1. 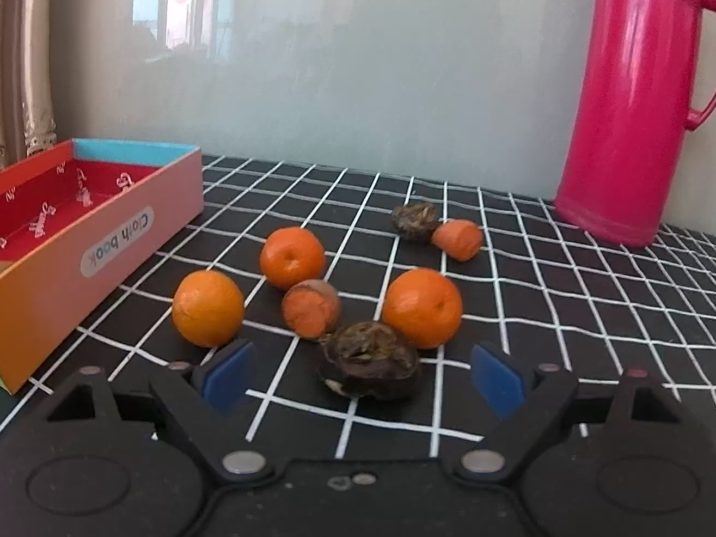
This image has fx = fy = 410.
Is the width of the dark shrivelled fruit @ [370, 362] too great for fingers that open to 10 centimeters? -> No
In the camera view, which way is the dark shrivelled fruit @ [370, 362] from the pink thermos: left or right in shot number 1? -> Left
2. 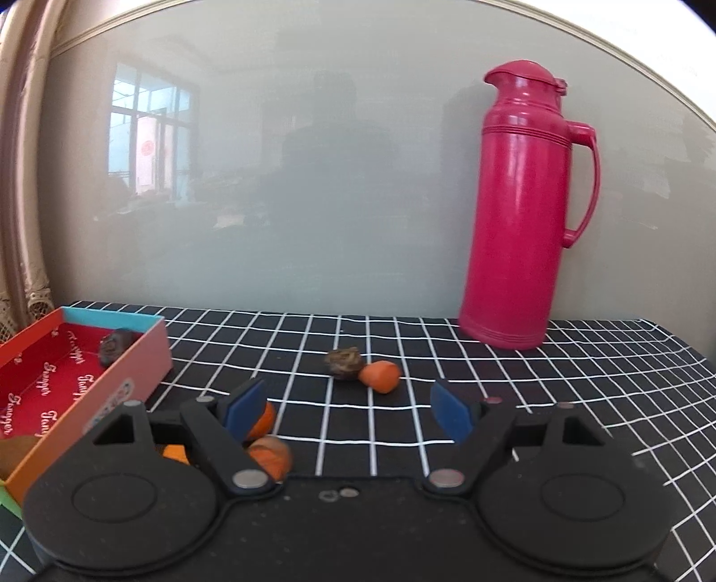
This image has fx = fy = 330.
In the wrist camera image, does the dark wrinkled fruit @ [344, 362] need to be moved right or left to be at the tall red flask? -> Right
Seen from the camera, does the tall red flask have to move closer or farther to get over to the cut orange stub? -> Closer
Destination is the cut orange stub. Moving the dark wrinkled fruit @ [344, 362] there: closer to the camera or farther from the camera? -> Closer
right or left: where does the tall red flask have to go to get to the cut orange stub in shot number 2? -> Left
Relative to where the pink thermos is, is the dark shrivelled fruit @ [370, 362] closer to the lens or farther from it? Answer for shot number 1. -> Closer
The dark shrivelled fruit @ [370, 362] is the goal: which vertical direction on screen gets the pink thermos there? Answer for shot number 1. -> Down
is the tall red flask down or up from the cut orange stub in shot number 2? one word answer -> Up
